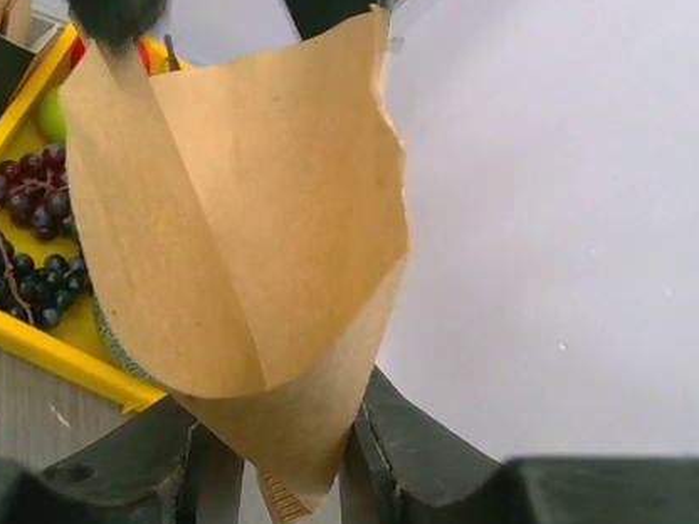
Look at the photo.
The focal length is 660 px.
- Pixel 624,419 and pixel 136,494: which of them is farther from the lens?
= pixel 624,419
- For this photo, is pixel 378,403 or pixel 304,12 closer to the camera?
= pixel 378,403
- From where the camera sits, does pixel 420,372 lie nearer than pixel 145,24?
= No.
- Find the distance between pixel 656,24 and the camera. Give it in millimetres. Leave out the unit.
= 585
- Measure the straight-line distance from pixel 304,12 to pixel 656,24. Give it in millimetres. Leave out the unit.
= 500
